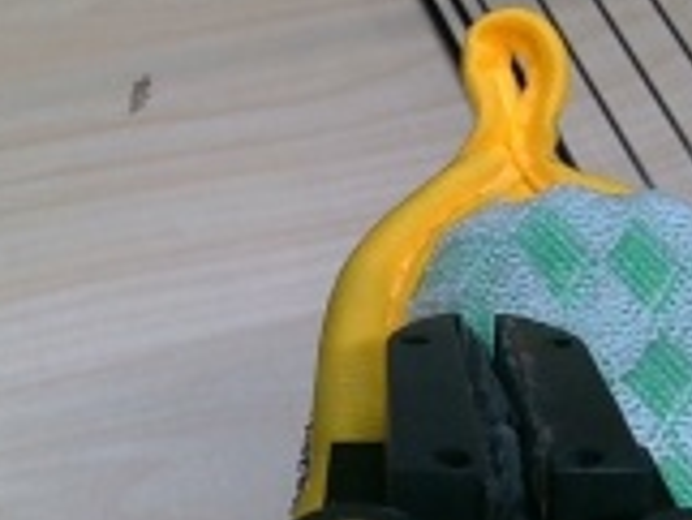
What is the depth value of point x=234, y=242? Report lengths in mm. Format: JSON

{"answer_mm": 280}

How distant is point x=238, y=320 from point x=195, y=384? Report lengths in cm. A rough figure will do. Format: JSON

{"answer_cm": 2}

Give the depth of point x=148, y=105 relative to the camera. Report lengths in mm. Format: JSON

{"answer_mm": 305}

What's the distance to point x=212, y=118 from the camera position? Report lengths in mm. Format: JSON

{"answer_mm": 304}

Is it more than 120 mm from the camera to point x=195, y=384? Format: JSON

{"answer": true}

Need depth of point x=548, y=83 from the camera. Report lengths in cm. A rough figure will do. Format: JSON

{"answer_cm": 17}

